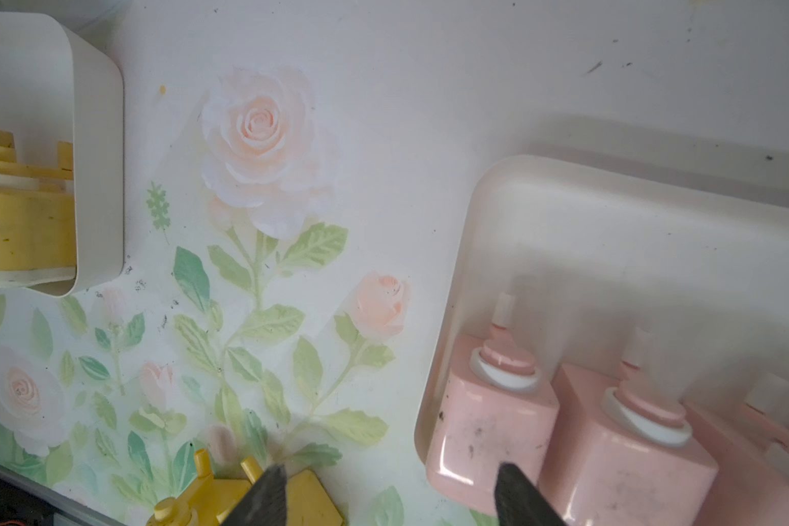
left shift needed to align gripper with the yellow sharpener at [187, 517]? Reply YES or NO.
YES
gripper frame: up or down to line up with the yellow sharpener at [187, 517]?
Down.
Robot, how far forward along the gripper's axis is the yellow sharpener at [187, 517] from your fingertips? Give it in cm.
Approximately 8.9 cm.
